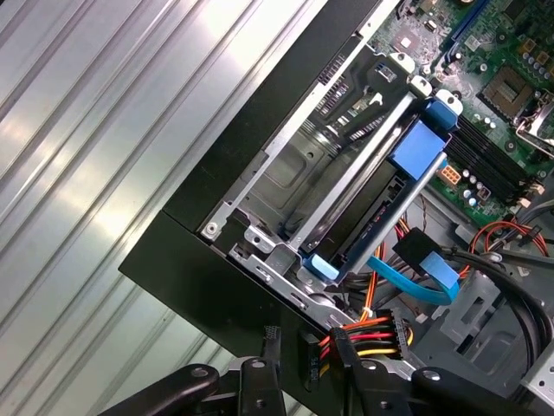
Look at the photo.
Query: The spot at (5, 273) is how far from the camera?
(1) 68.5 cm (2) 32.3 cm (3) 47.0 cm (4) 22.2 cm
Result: (2)
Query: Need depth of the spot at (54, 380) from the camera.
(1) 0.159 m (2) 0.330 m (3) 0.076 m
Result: (2)
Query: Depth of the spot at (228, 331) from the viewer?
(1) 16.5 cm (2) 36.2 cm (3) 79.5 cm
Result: (1)
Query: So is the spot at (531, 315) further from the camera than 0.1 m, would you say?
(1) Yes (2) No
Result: (1)
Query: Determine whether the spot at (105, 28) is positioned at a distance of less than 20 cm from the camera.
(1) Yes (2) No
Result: (2)
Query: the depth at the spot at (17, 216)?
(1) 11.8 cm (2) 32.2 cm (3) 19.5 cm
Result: (2)
